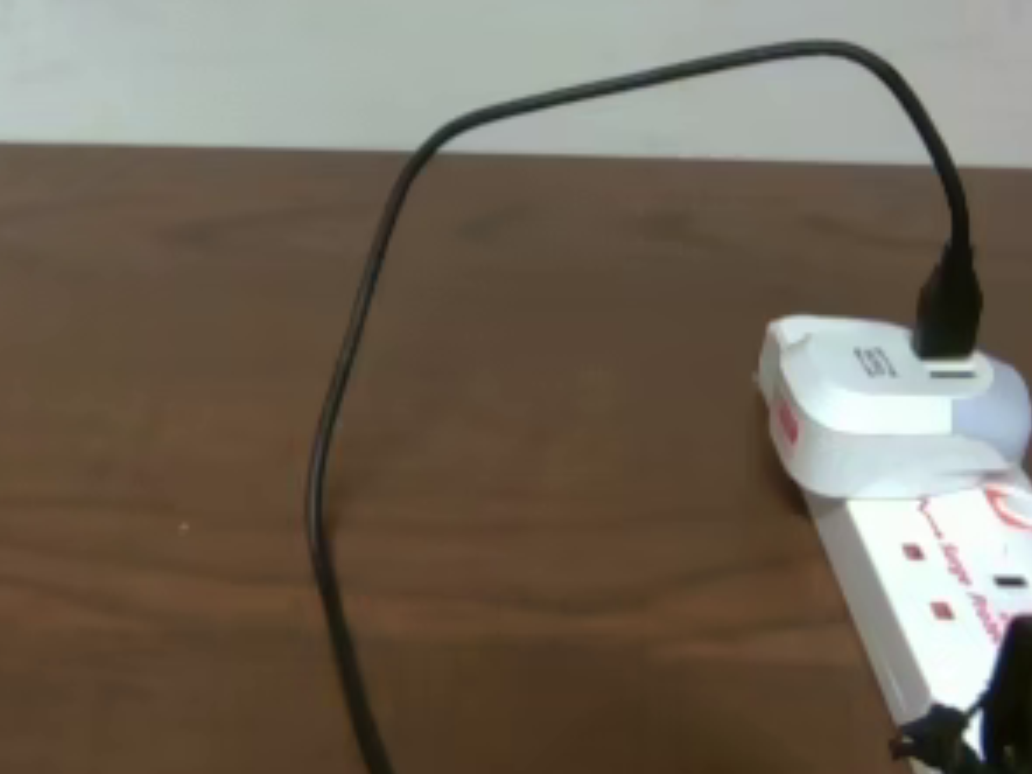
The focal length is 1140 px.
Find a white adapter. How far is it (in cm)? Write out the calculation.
Location: (900, 432)
Endpoints: (828, 550), (1021, 468)
Apparent size = √((1021 − 828)² + (550 − 468)²) = 210 px
True size ≈ 6.2 cm
Depth = focal length × true size ÷ apparent size = 1140 × 6.2 ÷ 210 = 33.7 cm
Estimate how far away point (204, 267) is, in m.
0.511
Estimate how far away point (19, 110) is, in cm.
62.9
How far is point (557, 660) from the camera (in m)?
0.313
